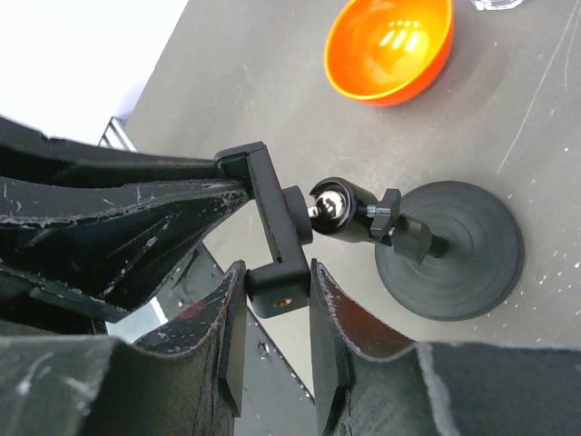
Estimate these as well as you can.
Query: How far away does the point at 99,134 sit from the point where this was shot, in metres? Answer in a sentence.
Result: From the lens, the point at 99,134 is about 0.719 meters away.
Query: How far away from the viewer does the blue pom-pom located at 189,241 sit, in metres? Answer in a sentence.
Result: I can't spot any blue pom-pom.
Query: phone stand visible? Yes or no?
Result: yes
Query: Where in the image do you see a ball joint, and how far from the camera (in metres)?
Result: 329,205, 0.157 meters
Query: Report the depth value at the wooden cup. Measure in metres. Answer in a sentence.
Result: I don't see any wooden cup in this image.
Query: What's the depth of the point at 325,322 in this frame, in metres? Answer in a sentence.
Result: As far as I can tell, the point at 325,322 is 0.086 meters from the camera.
